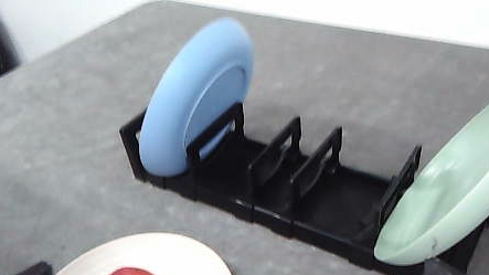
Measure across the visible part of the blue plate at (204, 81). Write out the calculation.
True size ~ 18.7 cm
Edges: (141, 160), (247, 32)
Size in pixels = sqrt((247 - 141)**2 + (160 - 32)**2) = 166 px
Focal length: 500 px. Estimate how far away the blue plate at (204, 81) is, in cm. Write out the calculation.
Depth = focal length * true size / size in pixels = 500 * 18.7 / 166 = 56.3 cm
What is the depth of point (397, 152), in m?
0.617
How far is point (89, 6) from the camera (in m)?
1.369
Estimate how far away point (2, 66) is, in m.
1.837
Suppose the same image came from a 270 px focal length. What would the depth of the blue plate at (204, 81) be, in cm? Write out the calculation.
Depth = focal length * true size / size in pixels = 270 * 18.7 / 166 = 30.4 cm
